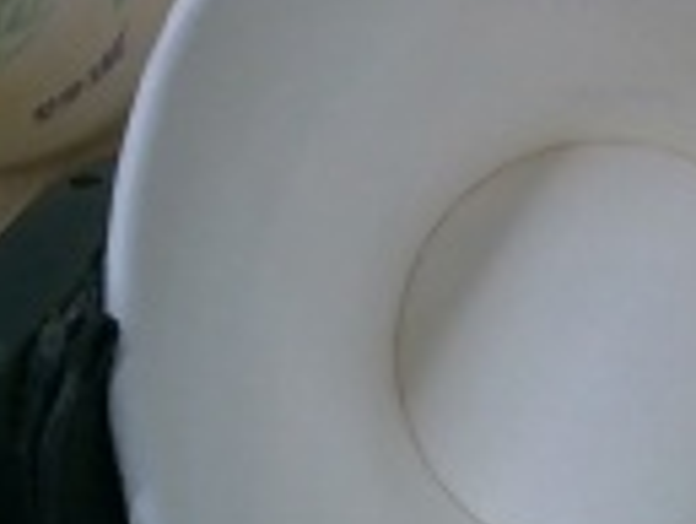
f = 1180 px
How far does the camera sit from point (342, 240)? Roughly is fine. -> 12 centimeters.
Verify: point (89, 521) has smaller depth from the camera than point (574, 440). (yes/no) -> Yes.
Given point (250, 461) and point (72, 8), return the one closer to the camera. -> Point (250, 461).
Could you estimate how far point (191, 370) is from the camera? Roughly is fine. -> 9 centimeters.
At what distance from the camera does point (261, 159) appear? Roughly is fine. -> 9 centimeters.
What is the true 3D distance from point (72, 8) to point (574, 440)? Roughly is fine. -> 7 centimeters.
